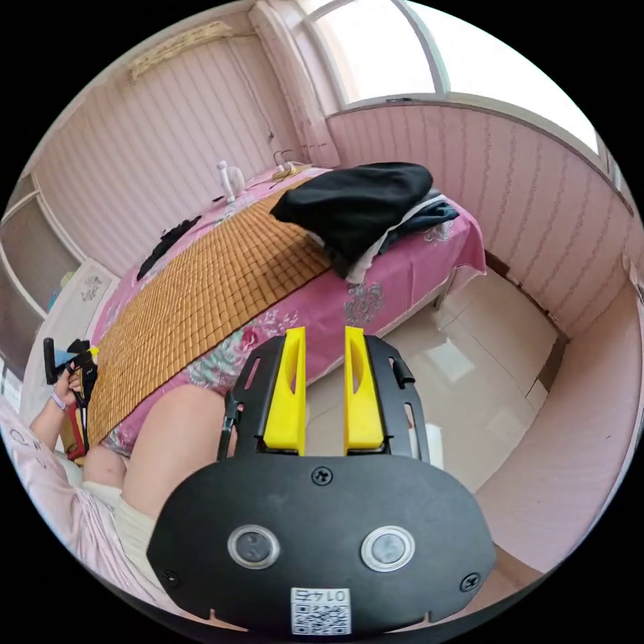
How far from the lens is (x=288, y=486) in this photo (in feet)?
0.133

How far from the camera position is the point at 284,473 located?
0.144 ft

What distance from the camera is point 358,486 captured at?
0.041m

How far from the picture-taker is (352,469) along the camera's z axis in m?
0.045

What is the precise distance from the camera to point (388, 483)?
4.0 centimetres

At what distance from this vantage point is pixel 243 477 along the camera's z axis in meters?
0.041

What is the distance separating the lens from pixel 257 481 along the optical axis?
1.62 inches

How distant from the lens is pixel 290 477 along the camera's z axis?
0.043 m
